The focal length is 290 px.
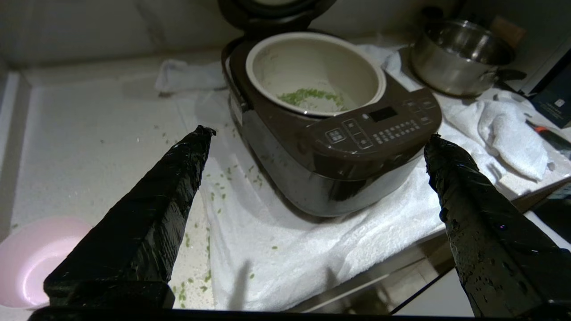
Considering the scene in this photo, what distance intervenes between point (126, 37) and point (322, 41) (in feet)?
1.426

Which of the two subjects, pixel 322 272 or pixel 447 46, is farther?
pixel 447 46

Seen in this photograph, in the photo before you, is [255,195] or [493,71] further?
[493,71]

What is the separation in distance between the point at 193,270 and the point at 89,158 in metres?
0.286

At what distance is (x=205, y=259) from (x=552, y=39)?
953mm

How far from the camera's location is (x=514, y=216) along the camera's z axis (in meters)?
0.084

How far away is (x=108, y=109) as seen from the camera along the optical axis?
0.604 m

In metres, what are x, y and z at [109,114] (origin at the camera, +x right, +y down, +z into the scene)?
(-0.358, -0.096, 0.595)

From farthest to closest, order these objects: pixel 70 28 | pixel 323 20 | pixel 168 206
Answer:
pixel 323 20, pixel 70 28, pixel 168 206

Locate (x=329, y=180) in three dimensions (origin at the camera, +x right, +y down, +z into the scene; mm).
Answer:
(58, 24, 381)

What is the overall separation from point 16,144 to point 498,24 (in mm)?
1175

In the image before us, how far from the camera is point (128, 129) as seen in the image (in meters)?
0.577

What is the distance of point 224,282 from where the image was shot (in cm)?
41.3

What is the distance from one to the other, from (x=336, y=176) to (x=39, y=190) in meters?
0.466

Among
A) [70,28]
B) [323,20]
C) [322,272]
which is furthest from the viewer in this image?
[323,20]

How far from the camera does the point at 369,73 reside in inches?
20.88

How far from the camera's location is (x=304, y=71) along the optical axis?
0.606m

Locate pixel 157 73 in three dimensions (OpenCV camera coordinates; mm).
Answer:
(-302, -208, 694)

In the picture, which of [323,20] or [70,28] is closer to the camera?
[70,28]

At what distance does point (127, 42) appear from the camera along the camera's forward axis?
656mm

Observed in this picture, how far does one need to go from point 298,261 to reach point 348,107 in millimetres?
311

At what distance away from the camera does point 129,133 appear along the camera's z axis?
0.571 metres

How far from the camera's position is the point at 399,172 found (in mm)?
429
